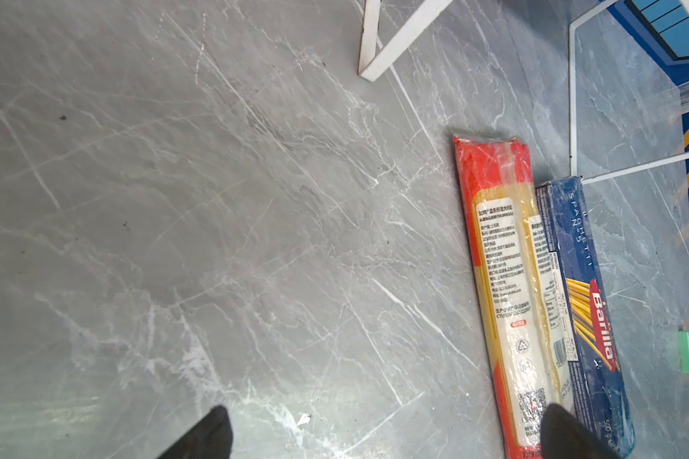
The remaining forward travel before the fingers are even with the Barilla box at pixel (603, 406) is 13.6 cm.
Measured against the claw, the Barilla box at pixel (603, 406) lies right.
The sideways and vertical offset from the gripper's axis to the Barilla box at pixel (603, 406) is 20.2 cm to the right and 17.2 cm down.
